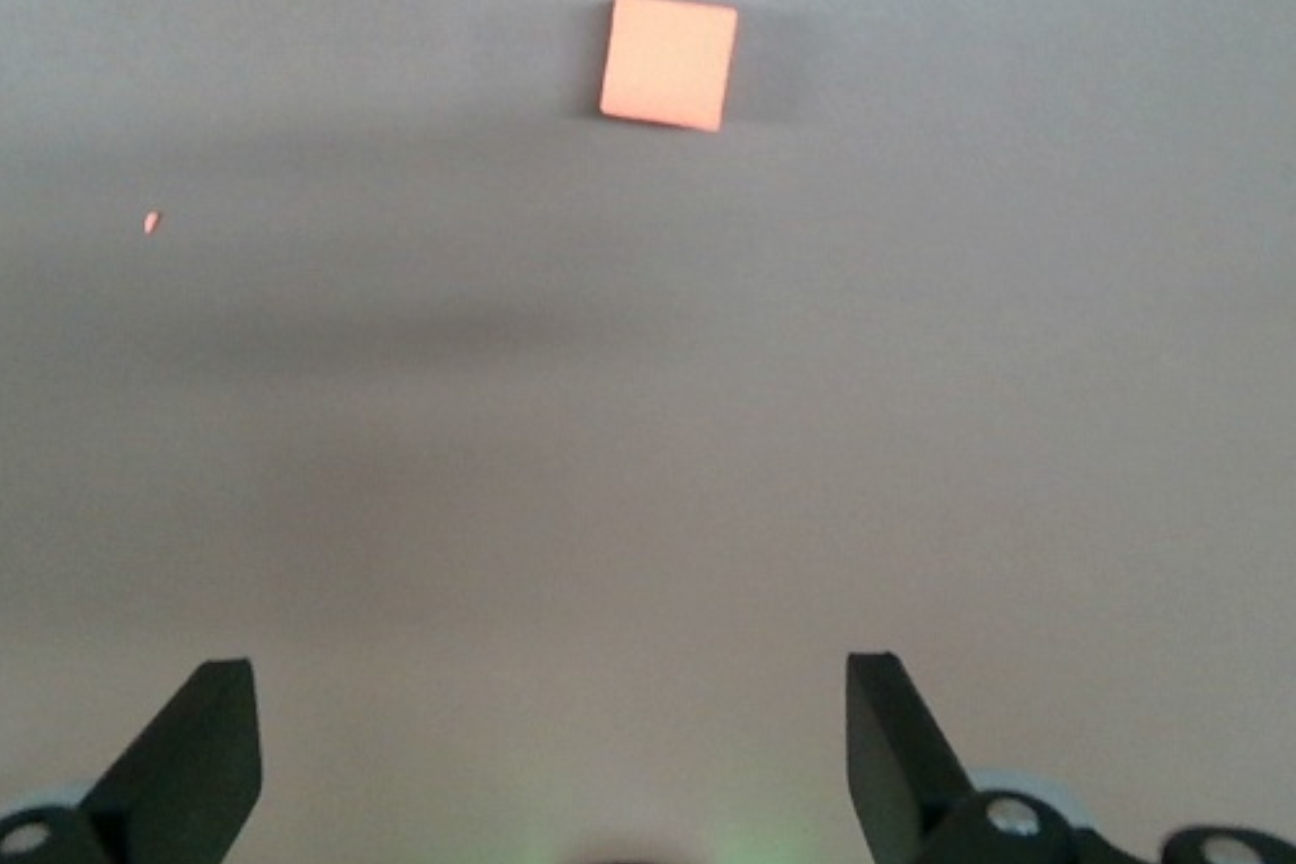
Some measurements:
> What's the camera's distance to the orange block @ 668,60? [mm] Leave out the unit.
501
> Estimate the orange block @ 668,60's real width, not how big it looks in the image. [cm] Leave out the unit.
6.1
